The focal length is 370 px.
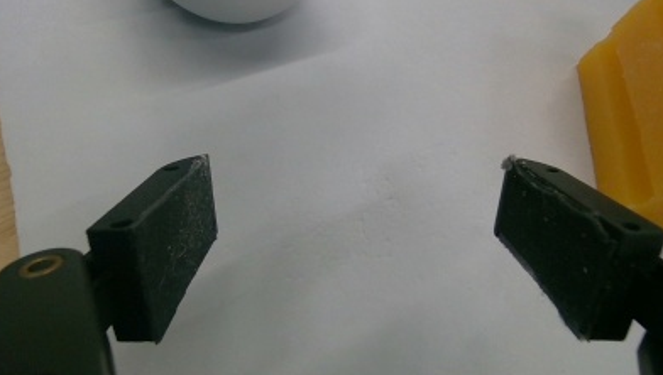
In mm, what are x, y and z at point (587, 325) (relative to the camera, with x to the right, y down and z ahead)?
(51, 28, 72)

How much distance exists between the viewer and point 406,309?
0.438ft

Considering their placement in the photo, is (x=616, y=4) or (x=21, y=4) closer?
(x=21, y=4)

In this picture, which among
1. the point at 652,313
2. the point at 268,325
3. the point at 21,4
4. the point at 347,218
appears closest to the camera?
the point at 652,313

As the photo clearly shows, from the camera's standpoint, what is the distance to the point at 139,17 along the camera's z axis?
0.596ft

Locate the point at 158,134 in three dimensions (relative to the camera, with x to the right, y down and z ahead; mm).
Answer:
(-72, -22, 153)

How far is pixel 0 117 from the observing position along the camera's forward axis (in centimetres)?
14.7

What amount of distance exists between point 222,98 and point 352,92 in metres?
0.061

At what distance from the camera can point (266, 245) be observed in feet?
0.451

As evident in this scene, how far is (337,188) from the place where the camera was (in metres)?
0.153

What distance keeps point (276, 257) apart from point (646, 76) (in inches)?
7.03

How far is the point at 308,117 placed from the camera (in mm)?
168

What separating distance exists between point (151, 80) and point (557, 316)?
196 millimetres

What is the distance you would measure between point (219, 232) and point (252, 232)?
0.012 meters

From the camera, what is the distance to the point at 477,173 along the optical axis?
167 mm

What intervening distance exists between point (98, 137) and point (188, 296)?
0.252 ft

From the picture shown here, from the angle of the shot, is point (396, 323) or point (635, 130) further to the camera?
point (635, 130)

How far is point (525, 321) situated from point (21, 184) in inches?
7.70

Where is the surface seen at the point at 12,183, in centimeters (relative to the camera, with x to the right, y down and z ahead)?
(-11.9, -0.2, 13.6)

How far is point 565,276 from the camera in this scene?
0.078m

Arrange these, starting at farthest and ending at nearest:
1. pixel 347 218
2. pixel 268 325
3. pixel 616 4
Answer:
pixel 616 4 → pixel 347 218 → pixel 268 325

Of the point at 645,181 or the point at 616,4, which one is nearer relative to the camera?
the point at 645,181

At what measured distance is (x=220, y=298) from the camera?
127mm
